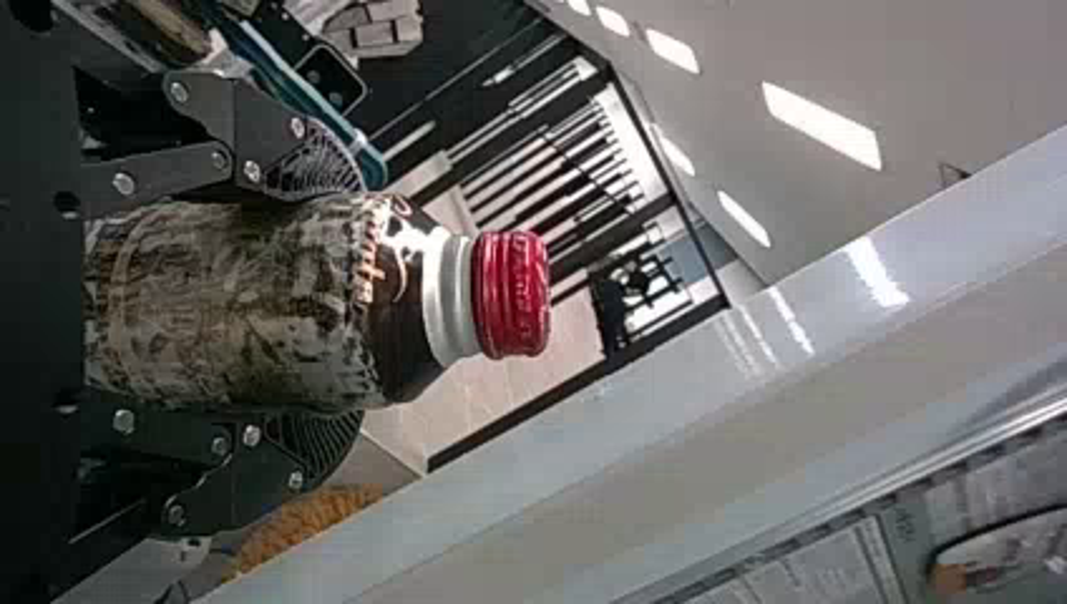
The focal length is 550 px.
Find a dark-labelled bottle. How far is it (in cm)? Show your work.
Pixel: (308, 305)
Edge pixels: (313, 203), (319, 412)
Span in pixels = √((319 − 313)² + (412 − 203)²) = 209 px
Real span ≈ 5.5 cm
Depth = focal length × real span / span in pixels = 550 × 5.5 / 209 = 14.5 cm
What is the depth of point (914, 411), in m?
0.190
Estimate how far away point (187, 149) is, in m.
0.111
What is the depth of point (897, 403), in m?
0.187
